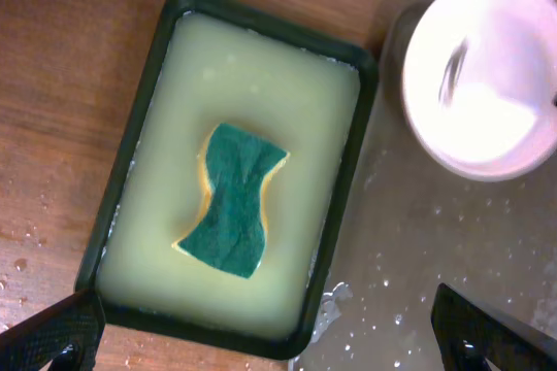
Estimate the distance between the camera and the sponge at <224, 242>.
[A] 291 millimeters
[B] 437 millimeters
A
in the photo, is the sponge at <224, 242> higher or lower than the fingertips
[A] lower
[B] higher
B
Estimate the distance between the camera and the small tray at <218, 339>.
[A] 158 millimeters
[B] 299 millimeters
B
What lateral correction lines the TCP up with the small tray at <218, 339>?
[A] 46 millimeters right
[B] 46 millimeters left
B
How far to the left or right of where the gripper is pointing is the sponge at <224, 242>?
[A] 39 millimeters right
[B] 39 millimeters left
B
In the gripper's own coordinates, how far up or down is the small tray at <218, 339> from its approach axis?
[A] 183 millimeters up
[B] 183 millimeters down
B
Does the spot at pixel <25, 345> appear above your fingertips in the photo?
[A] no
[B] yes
A
